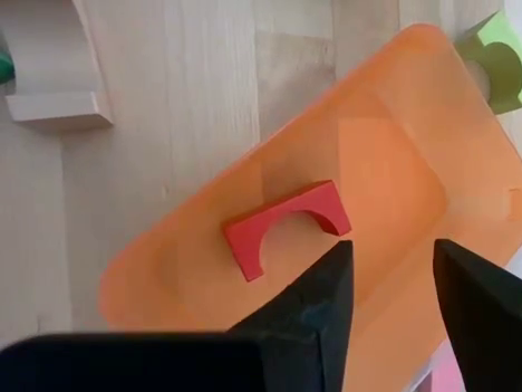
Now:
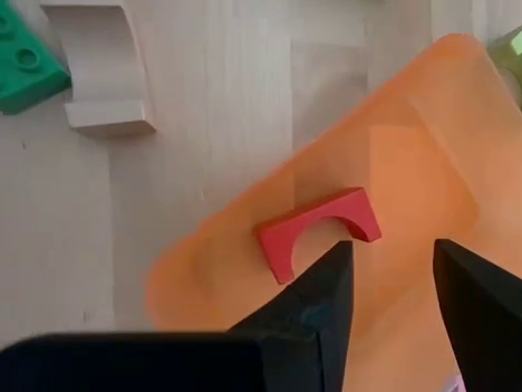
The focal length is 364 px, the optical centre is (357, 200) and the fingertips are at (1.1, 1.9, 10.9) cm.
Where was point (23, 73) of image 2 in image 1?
out of view
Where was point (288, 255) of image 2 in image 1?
[256, 250]
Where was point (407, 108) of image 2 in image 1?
[375, 99]
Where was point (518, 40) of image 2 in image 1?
[484, 32]
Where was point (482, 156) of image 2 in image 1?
[450, 148]
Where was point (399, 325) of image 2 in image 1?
[373, 318]
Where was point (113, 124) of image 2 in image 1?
[62, 117]
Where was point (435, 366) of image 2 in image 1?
[409, 356]
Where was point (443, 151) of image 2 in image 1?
[412, 143]
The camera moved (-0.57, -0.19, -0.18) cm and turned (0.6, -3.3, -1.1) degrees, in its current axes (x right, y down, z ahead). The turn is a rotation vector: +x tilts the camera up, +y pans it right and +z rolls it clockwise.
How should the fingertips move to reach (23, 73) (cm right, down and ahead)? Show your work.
Same point in image 1: out of view, so can't triangulate
Depth ≈ 15.5 cm
Right of the camera ≈ -14.4 cm
Down from the camera ≈ -5.4 cm
Offset = (right, down, depth) − fingertips = (-14.4, -5.4, 15.5) − (1.1, 1.9, 10.9) = (-15.5, -7.3, 4.6) cm
Between the fingers? no
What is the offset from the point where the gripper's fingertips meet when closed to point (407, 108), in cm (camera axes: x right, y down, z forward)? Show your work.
Same point in image 1: (375, 99)
Lens distortion: small
Without the rotation = (375, 99) rotated by (-0.6, 3.3, 1.1) degrees = (398, 103)
Shift in x = 398 − 407 = -9 px, too small to triangulate
Depth ≈ 23.7 cm
Right of the camera = (x − centre x) × depth / focal length = (407 − 357) × 23.7 / 364 = 3.3 cm
Down from the camera = (y − centre y) × depth / focal length = (108 − 200) × 23.7 / 364 = -6.0 cm
Offset = (right, down, depth) − fingertips = (3.3, -6.0, 23.7) − (1.1, 1.9, 10.9) = (2.2, -7.9, 12.8) cm
Between the fingers? no
